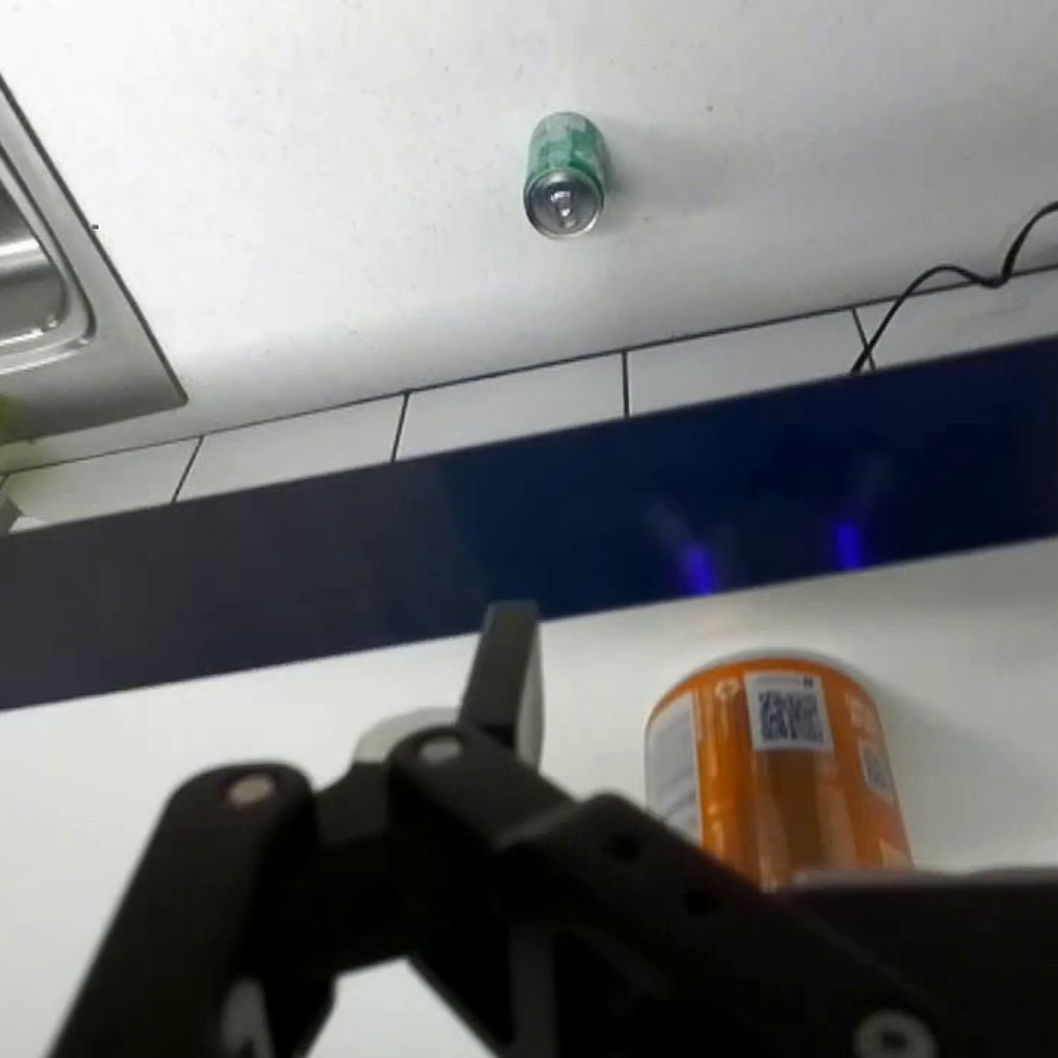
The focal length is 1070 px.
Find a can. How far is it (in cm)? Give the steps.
Position in the image: (770, 788)
Edge pixels: (647, 788), (888, 751)
Size in pixels = √((888 - 647)² + (788 - 751)²) = 244 px
True size ≈ 5.4 cm
Depth = focal length × true size / size in pixels = 1070 × 5.4 / 244 = 23.7 cm
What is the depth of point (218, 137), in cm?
82.0
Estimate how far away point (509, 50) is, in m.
0.78
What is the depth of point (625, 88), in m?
0.80
